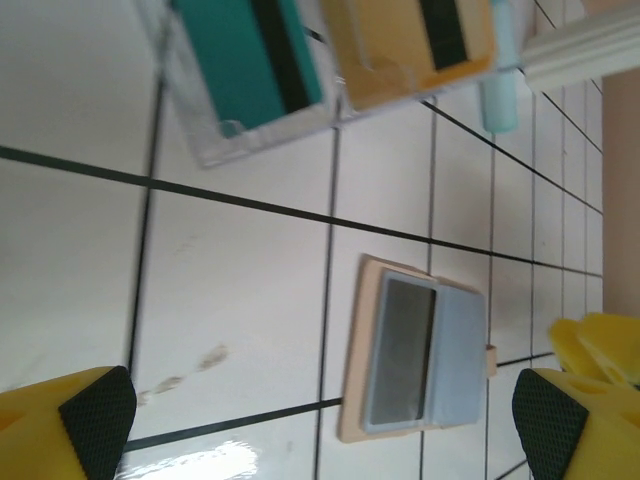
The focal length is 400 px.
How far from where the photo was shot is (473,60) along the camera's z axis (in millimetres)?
142

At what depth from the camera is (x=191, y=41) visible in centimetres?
15.8

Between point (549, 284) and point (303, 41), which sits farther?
point (549, 284)

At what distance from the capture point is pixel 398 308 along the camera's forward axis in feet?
0.808

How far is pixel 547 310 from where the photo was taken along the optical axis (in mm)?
446

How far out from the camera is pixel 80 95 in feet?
0.457

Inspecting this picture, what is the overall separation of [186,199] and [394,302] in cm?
14.0

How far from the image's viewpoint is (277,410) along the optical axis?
0.192 meters

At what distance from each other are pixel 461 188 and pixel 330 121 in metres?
0.201

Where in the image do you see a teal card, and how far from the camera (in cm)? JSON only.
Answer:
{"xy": [250, 60], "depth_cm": 15.1}

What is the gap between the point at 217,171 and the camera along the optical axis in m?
0.175

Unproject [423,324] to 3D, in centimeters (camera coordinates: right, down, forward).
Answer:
(7.0, 5.5, 26.2)

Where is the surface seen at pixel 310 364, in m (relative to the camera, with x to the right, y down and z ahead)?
(-0.004, 0.064, 0.208)

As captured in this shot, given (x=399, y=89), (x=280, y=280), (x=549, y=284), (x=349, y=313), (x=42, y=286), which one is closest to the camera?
(x=42, y=286)

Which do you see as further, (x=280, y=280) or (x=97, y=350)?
(x=280, y=280)

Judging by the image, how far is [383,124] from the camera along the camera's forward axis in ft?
0.835

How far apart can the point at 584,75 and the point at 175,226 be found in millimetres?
431

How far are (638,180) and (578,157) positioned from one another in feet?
0.622
